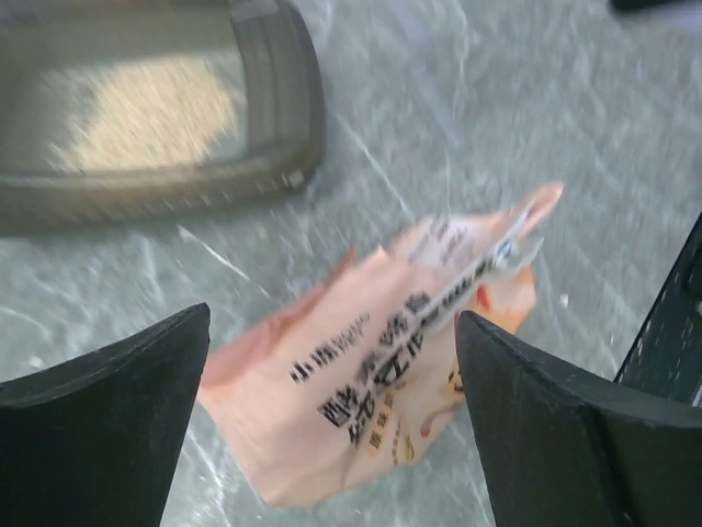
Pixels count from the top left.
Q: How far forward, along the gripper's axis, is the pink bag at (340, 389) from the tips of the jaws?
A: ~1.8 cm
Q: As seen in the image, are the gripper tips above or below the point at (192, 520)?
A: Above
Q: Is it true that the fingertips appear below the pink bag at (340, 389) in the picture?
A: No
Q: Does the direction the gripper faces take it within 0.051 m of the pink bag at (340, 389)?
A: No
